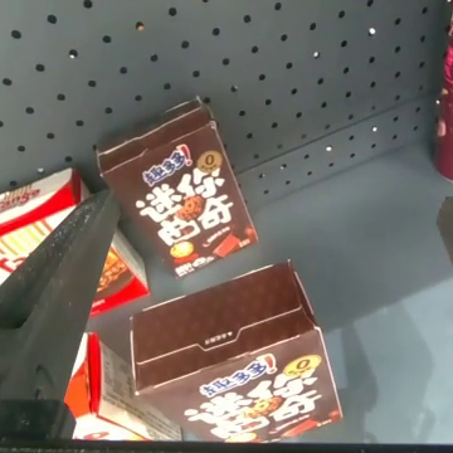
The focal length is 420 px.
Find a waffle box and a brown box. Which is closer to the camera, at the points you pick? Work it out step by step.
Waffle box: pixel (6, 225), depth ≈ 30.2 cm
Brown box: pixel (233, 371), depth ≈ 19.4 cm
Depths: 19.4 < 30.2
Closer: brown box
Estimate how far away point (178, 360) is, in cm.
19.0
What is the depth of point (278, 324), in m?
0.192
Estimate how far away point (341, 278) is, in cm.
37.2
